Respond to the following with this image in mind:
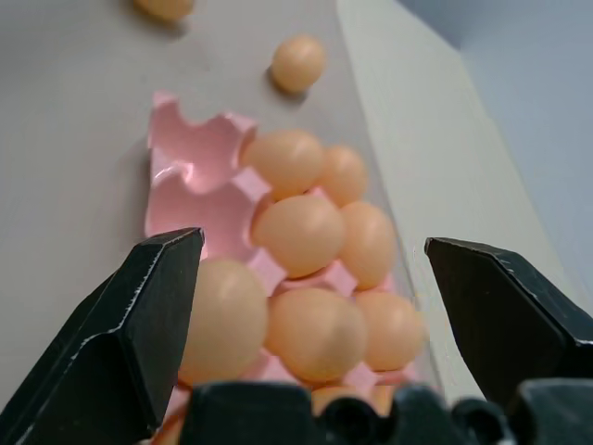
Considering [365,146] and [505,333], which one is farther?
[365,146]

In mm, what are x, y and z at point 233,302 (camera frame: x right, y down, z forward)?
(-21, 29, 131)

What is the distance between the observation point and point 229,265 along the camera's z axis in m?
0.140

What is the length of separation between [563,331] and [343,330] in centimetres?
10.7

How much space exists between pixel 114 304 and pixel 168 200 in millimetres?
105

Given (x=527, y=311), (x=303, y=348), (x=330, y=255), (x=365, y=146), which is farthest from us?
(x=365, y=146)

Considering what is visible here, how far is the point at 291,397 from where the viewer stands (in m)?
0.049

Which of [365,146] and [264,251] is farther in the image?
[365,146]

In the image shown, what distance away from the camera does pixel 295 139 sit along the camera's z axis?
0.697 feet

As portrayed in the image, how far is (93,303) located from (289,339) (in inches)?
4.08

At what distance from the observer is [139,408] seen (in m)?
0.064

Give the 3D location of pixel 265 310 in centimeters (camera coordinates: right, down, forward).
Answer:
(-1.0, 3.4, 14.2)

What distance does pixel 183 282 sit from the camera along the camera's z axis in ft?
0.279

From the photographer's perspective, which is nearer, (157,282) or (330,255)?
(157,282)

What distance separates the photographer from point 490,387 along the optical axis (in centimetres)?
7.3

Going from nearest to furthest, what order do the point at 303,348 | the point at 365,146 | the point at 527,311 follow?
the point at 527,311 → the point at 303,348 → the point at 365,146

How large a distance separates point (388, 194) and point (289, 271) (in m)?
0.184

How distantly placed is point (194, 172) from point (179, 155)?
1.2 centimetres

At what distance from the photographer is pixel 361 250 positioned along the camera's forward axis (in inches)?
8.08

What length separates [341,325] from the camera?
159 mm

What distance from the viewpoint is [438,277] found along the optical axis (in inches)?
3.85

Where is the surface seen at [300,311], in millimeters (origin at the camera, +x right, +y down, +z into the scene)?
(4, 38, 159)

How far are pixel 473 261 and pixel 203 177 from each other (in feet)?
0.469
